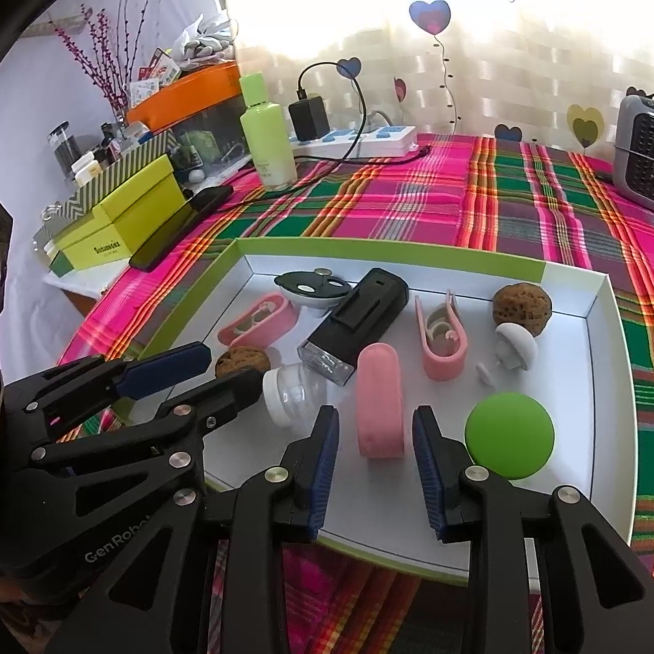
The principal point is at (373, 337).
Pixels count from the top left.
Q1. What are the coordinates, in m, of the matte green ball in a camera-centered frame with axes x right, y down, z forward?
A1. [0.047, 0.032, 0.097]

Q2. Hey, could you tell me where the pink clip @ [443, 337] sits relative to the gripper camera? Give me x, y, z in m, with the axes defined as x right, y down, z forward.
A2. [0.034, 0.000, 0.145]

